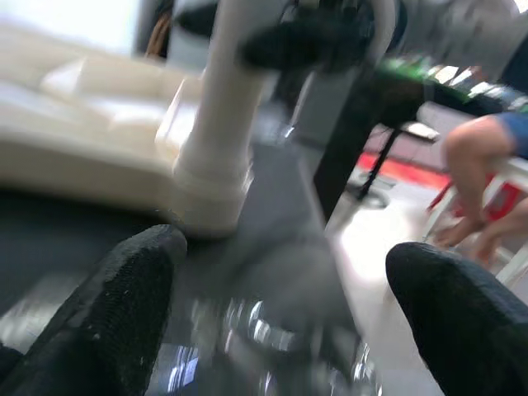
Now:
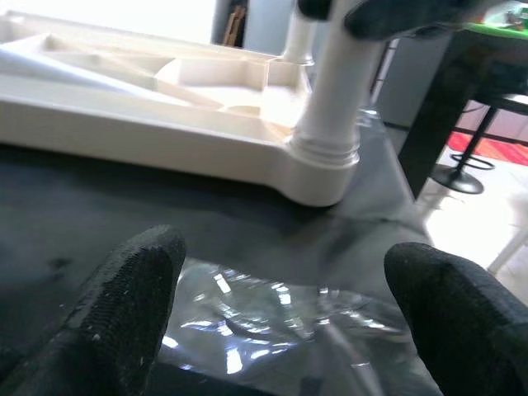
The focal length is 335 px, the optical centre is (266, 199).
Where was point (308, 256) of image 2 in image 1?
[217, 277]
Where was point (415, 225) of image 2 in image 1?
[318, 243]
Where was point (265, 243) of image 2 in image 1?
hidden
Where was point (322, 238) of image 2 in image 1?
[231, 258]
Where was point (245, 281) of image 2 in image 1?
hidden
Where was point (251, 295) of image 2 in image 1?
hidden
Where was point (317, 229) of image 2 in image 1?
[227, 250]
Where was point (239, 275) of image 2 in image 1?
hidden
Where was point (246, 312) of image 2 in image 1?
hidden
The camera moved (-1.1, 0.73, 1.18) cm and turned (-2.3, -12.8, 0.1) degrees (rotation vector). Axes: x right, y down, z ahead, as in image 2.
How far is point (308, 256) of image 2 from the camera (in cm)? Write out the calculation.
Same point in image 1: (217, 277)
Lens distortion: small
Corrected for the turn = (217, 277) rotated by (2.3, 12.8, -0.1) degrees = (292, 262)
Shift in x = 292 - 308 = -16 px
Pixels from centre = 292 - 266 = 26 px
Depth = (focal length · move right - pixels from centre · move ahead) / shift = (335 · (-1.1) - 26 · 1.18) / (-16) = (-368.5 - 30.68) / (-16) = -399.18 / (-16) = 24.9 cm
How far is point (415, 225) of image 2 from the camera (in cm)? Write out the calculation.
Same point in image 1: (318, 243)
Lens distortion: small
Corrected for the turn = (318, 243) rotated by (2.3, 12.8, -0.1) degrees = (398, 231)
Shift in x = 398 - 415 = -17 px
Pixels from centre = 398 - 266 = 132 px
Depth = (focal length · move right - pixels from centre · move ahead) / shift = (335 · (-1.1) - 132 · 1.18) / (-17) = (-368.5 - 155.76) / (-17) = -524.26 / (-17) = 30.8 cm
